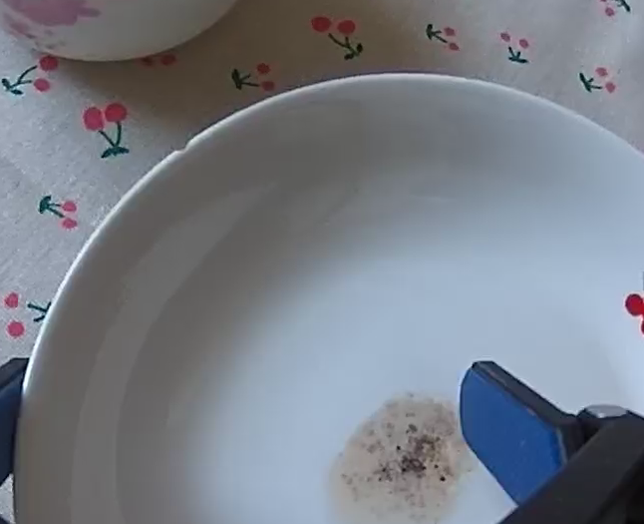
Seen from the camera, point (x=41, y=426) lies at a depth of 0.128 m.
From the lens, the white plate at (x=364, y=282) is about 0.171 m away.
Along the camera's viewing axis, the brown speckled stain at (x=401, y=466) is 0.159 m out.
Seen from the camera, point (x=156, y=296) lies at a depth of 0.149 m.
